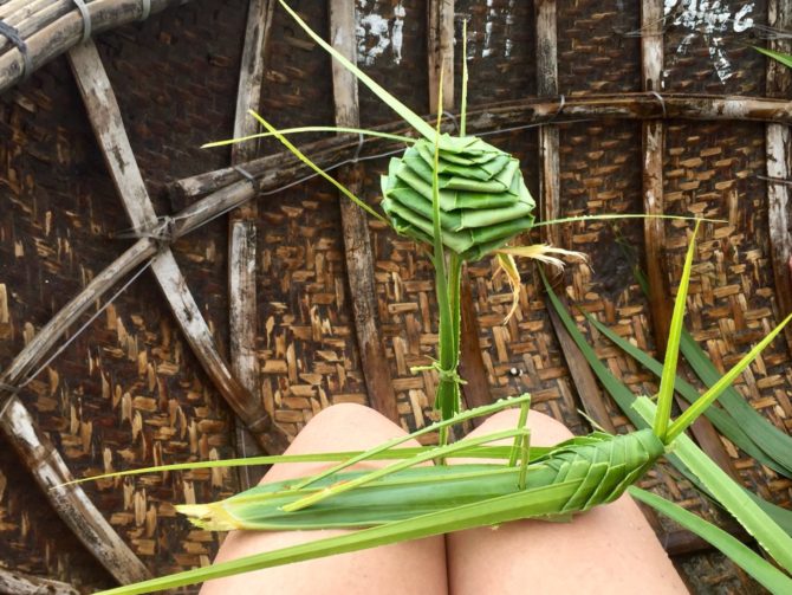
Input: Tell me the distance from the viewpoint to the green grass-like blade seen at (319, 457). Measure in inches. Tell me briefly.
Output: Somewhere near 25.0 in.
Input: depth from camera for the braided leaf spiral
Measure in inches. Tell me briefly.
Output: Approximately 24.5 in.
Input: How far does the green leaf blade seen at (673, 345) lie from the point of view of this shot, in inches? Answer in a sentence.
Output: I'd say 22.8 in.
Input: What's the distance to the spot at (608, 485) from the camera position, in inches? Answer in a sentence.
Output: The depth is 24.1 in.
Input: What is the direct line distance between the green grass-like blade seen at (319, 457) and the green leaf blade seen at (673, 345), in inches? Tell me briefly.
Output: Roughly 8.0 in in a straight line.
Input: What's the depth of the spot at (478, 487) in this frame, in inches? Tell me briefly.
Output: Looks like 24.6 in.
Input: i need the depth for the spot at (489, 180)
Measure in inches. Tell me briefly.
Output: 24.4 in.
